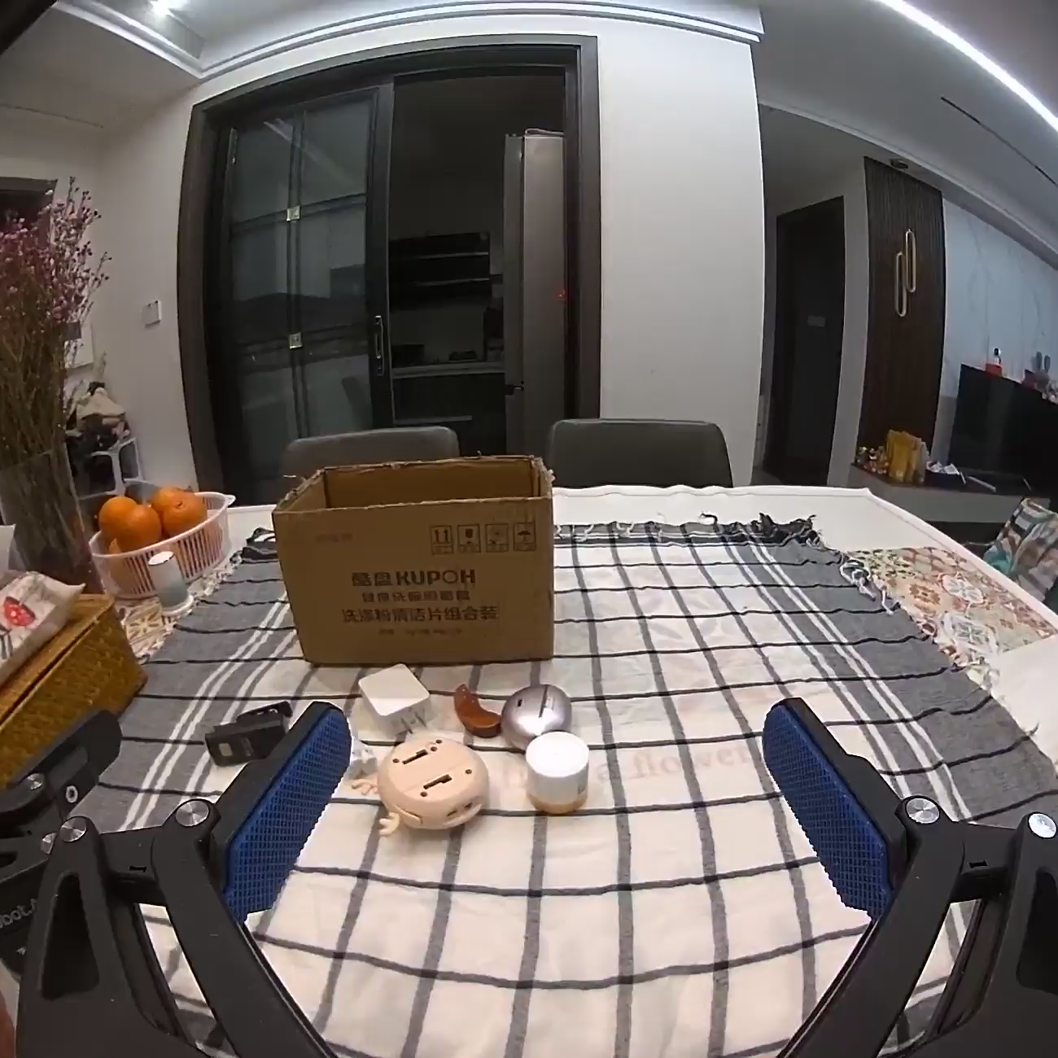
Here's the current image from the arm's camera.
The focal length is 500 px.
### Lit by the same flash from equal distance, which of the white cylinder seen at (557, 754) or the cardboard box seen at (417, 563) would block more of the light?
the cardboard box

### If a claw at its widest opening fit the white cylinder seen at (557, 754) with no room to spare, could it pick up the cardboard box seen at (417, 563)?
no

